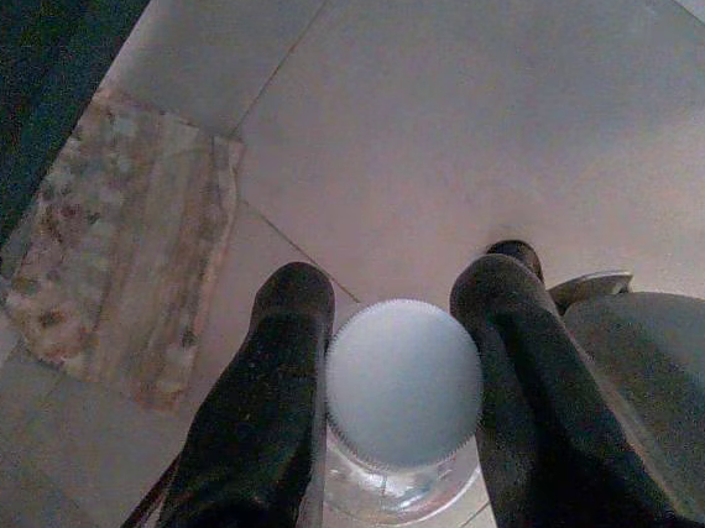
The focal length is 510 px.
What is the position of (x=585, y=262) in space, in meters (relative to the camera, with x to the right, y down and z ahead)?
(0.263, -0.001, 0.558)

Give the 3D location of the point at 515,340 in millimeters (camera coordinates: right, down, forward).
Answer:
(24, 11, 75)

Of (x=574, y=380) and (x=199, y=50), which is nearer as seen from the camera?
(x=574, y=380)

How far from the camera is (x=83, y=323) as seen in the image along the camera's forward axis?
0.734 metres

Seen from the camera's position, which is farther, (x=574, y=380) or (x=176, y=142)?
(x=176, y=142)

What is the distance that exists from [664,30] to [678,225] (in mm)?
204

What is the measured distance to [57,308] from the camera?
73.8 cm

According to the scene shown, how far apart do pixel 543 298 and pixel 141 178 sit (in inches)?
26.66

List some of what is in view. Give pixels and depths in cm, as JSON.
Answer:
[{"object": "tiled floor", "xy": [481, 115], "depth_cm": 56.7}]

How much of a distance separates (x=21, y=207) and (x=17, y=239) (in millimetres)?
57

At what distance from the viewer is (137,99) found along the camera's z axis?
0.670m

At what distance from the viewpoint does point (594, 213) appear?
1.800 ft

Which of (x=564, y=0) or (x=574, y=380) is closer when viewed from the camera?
(x=574, y=380)

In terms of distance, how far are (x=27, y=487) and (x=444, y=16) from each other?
95.8 cm

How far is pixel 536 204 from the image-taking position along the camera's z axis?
1.846 ft

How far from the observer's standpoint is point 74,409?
79.3 centimetres

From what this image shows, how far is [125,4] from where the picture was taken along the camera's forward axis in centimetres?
61.3

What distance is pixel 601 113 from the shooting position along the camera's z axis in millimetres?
535
